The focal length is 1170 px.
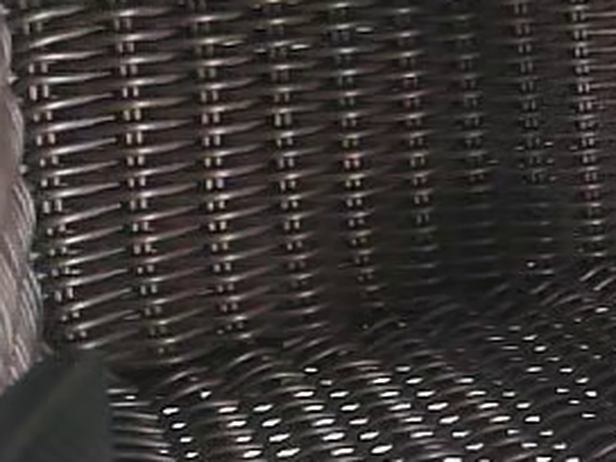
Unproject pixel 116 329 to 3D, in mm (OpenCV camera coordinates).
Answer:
(-44, 23, 278)

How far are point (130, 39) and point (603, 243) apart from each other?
5.90 inches

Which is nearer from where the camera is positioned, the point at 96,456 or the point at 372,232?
the point at 96,456

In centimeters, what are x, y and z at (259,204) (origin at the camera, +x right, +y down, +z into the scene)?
(-1.2, -0.6, 28.9)

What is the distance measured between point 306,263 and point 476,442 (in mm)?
66

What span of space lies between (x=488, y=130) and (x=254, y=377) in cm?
9.3

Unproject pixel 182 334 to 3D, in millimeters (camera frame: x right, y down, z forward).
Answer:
(-30, 24, 284)

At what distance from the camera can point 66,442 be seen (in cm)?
10.4

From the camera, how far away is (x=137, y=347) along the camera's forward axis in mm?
280

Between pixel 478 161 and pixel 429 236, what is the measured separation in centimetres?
2.5

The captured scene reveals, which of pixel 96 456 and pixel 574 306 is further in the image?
pixel 574 306

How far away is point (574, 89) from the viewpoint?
325 millimetres

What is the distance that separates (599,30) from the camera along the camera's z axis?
325mm

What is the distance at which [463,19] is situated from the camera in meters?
0.306

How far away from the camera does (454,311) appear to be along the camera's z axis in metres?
0.311

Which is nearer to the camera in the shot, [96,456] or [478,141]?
[96,456]

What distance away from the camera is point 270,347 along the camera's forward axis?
0.293 metres

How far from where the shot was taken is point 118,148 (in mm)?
272

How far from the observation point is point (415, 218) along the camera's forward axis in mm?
309

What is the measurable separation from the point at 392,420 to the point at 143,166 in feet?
0.269
